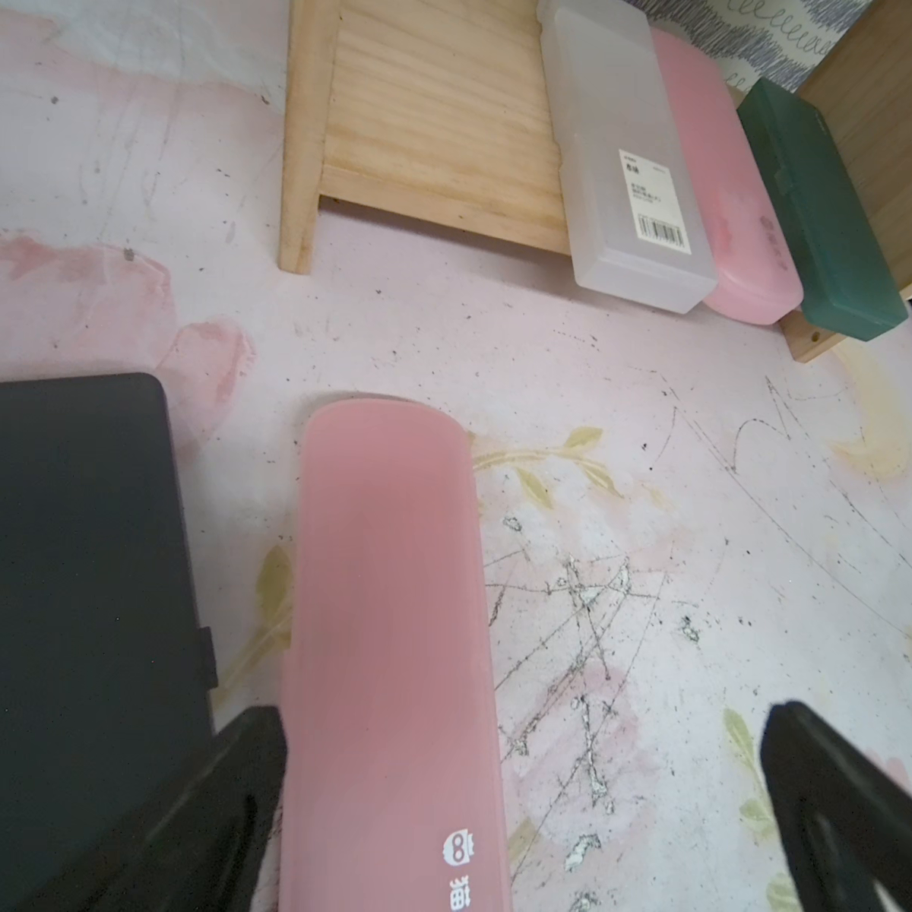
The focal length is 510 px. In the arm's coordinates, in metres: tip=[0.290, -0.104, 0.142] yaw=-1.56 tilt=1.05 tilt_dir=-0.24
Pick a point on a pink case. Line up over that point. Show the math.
Pink case: at (387, 632)
Spot straight below the gripper: (403, 748)
Error right in the picture ≈ -0.011 m
Error up in the picture ≈ 0.035 m
Picture right, in the arm's axes = (cos(yaw), sin(yaw)) = (cos(-1.56), sin(-1.56)) = (0.011, -1.000)
Picture up, in the arm's axes = (-sin(yaw), cos(yaw)) = (1.000, 0.011)
Move = error right * picture right + error up * picture up = -0.011 * (0.011, -1.000) + 0.035 * (1.000, 0.011) = (0.035, 0.011) m
Goal = tip + move = (0.290, -0.104) + (0.035, 0.011) = (0.325, -0.093) m
Length of the move = sqrt(0.035^2 + 0.011^2) = 0.037 m
Already lined up (within 0.02 m)? 0.037 >= 0.02, so no
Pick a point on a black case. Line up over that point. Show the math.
Black case: at (41, 590)
Spot straight below the gripper: (403, 748)
Error right in the picture ≈ -0.114 m
Error up in the picture ≈ 0.037 m
Picture right, in the arm's axes = (cos(yaw), sin(yaw)) = (cos(-1.56), sin(-1.56)) = (0.011, -1.000)
Picture up, in the arm's axes = (-sin(yaw), cos(yaw)) = (1.000, 0.011)
Move = error right * picture right + error up * picture up = -0.114 * (0.011, -1.000) + 0.037 * (1.000, 0.011) = (0.036, 0.114) m
Goal = tip + move = (0.290, -0.104) + (0.036, 0.114) = (0.326, 0.010) m
Length of the move = sqrt(0.036^2 + 0.114^2) = 0.120 m
Already lined up (within 0.02 m)? 0.120 >= 0.02, so no
